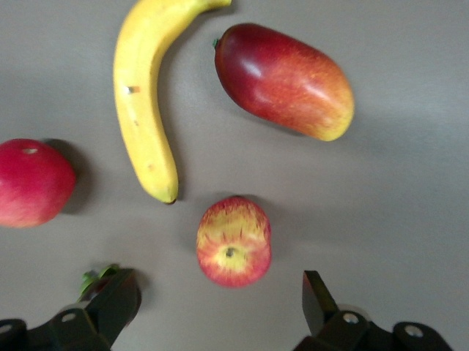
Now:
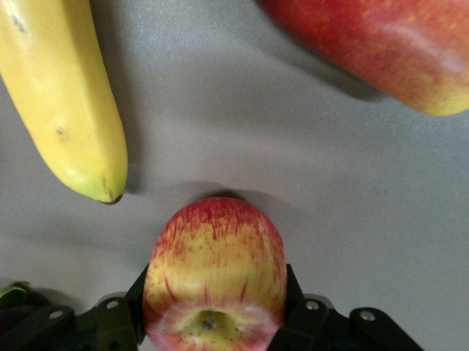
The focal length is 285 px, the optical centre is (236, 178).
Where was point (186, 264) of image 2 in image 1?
[213, 226]
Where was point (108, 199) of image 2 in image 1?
[170, 200]
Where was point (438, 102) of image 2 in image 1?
[321, 135]
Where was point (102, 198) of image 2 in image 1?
[166, 200]
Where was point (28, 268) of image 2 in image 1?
[120, 254]
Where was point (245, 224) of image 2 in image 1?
[240, 205]
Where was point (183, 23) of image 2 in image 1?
[203, 109]
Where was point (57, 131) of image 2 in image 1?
[148, 166]
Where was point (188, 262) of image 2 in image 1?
[214, 225]
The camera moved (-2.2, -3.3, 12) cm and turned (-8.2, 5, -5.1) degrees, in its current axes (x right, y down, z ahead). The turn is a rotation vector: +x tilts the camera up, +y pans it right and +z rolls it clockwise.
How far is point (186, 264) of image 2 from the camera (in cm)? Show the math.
Match in image 1: (213, 226)
Lens distortion: small
Corrected for the turn = (213, 226) rotated by (8.2, -5, 5.1) degrees = (186, 182)
Shift in y = 182 - 264 = -82 px
Pixels from centre = 182 - 178 = 4 px
Depth = (focal length * move down - pixels from centre * move ahead) / shift = (285 * (-3.3) - 4 * 12) / (-82) = (-940.5 - 48) / (-82) = -988.5 / (-82) = 12.1 cm
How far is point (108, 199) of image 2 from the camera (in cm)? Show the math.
Match in image 1: (170, 200)
Lens distortion: small
Corrected for the turn = (170, 200) rotated by (8.2, -5, 5.1) degrees = (143, 152)
Shift in y = 152 - 199 = -47 px
Pixels from centre = 152 - 178 = -26 px
Depth = (focal length * move down - pixels from centre * move ahead) / shift = (285 * (-3.3) - (-26) * 12) / (-47) = (-940.5 - (-312)) / (-47) = -628.5 / (-47) = 13.4 cm
